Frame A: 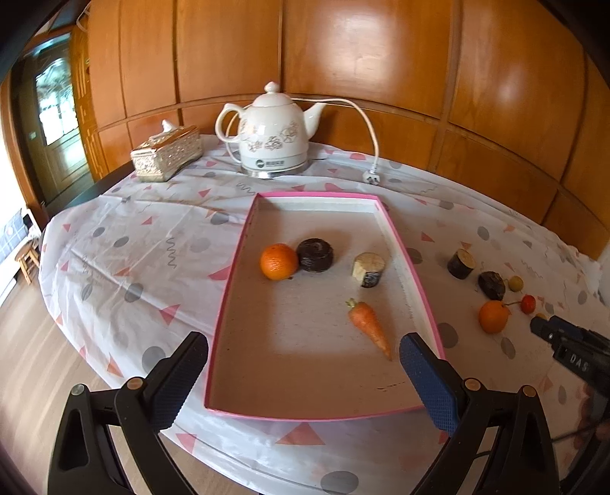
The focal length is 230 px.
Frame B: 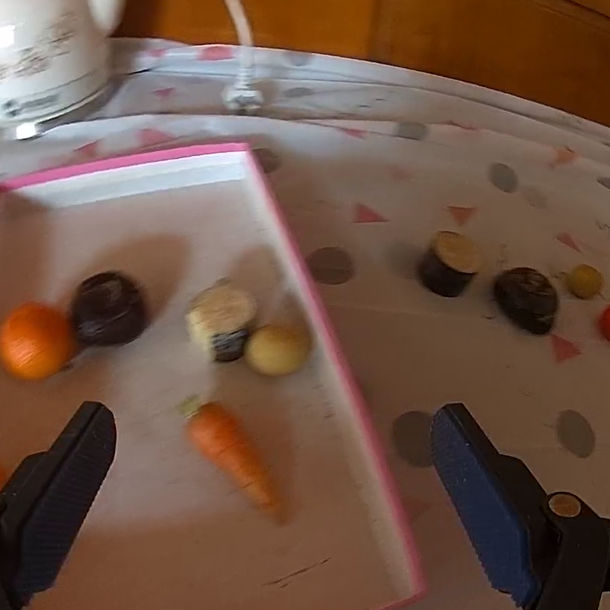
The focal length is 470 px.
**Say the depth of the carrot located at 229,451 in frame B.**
About 186 mm.

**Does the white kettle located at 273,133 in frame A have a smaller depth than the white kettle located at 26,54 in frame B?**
No.

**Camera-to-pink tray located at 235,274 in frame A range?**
About 231 mm.

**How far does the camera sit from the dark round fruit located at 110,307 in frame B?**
About 224 mm.

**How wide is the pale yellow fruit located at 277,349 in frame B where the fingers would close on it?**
About 30 mm.

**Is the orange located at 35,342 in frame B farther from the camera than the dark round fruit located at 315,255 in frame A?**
No.

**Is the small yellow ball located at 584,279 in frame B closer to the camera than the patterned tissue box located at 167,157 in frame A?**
Yes.

